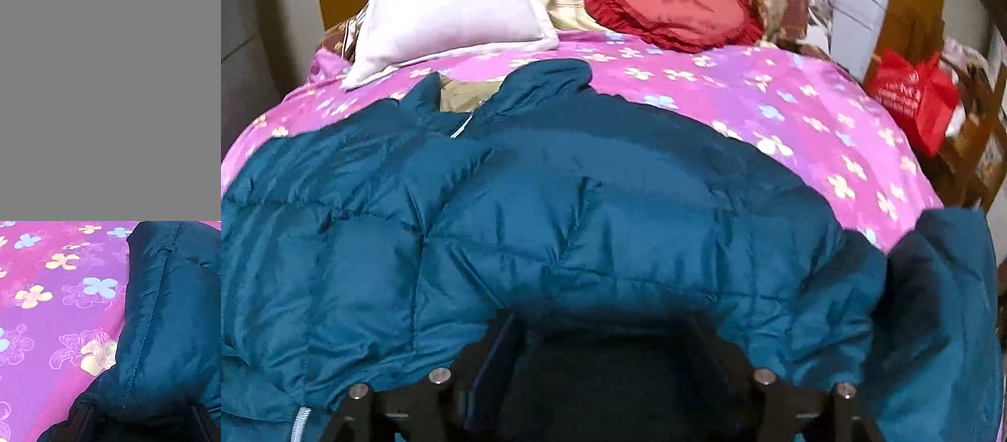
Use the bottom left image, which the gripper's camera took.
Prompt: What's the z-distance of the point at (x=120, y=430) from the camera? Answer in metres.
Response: 0.113m.

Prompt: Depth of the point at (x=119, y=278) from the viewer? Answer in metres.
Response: 0.242m.

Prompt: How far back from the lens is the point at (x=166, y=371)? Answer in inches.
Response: 4.2in.

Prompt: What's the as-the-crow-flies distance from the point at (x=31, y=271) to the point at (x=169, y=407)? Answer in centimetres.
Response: 23.3cm.

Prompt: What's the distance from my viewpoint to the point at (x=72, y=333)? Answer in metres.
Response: 0.190m.

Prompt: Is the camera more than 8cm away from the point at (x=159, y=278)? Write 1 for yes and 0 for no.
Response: 1

